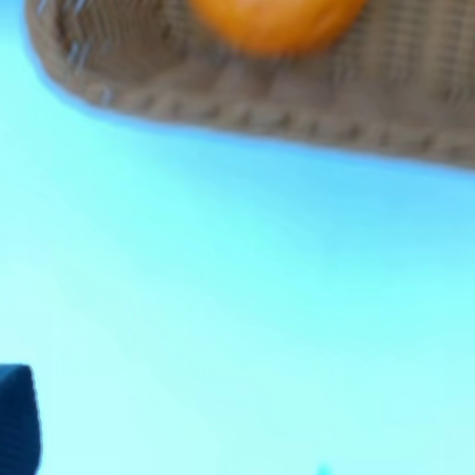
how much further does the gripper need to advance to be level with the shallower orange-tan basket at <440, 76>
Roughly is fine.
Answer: roughly 16 centimeters
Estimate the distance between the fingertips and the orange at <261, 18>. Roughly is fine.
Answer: roughly 14 centimeters
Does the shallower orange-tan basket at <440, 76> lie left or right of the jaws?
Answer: right
